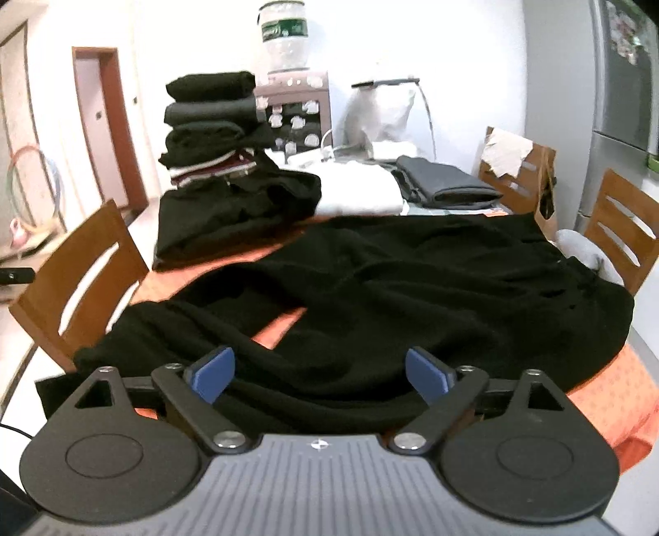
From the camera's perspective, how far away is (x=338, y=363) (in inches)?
11.53

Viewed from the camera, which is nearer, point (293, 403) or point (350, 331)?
point (293, 403)

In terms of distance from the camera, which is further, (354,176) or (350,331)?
(354,176)

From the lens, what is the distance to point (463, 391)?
7.4cm

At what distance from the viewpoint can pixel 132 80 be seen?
2.382 meters

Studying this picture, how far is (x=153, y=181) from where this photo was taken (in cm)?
318.3

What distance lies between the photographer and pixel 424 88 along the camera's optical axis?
3.635 ft

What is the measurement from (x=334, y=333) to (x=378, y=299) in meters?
0.065

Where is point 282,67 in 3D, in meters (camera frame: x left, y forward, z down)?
(0.146, 0.929, -0.767)

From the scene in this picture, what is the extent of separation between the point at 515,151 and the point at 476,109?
0.291m

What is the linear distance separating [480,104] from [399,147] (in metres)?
0.684

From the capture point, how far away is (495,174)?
3.887ft

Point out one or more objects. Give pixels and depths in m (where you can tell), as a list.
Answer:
- water dispenser bottle [284,37]
- orange tablecloth [609,412]
- large black garment [412,297]: 0.352 m

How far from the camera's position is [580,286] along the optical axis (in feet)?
1.175

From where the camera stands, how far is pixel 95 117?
2.474 metres

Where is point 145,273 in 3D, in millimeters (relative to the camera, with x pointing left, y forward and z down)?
(453, 694, -8)

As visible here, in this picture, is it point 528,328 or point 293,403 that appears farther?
point 528,328

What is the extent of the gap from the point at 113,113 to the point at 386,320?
12.612 feet
